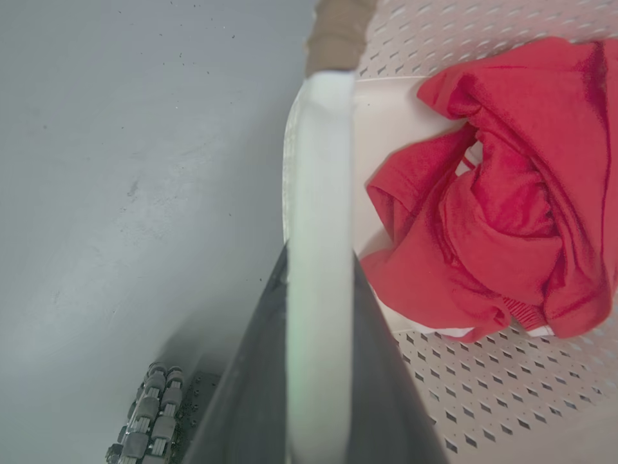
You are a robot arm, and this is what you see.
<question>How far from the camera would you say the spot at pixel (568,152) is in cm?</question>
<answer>It's 17.2 cm away.</answer>
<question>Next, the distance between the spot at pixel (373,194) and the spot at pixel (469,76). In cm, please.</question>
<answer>It comes to 10.3 cm.</answer>
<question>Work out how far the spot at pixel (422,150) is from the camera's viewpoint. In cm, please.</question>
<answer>The camera is 23.3 cm from the spot at pixel (422,150).</answer>
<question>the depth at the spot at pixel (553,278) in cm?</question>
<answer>The camera is 19.9 cm from the spot at pixel (553,278).</answer>
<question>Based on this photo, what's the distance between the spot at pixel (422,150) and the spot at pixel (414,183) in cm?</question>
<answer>roughly 2.7 cm</answer>
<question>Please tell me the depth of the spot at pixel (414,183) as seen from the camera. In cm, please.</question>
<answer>That's 23.1 cm.</answer>
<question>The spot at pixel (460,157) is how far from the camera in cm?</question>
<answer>Estimated at 22.1 cm.</answer>
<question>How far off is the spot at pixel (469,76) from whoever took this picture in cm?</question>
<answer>I'd estimate 18.8 cm.</answer>
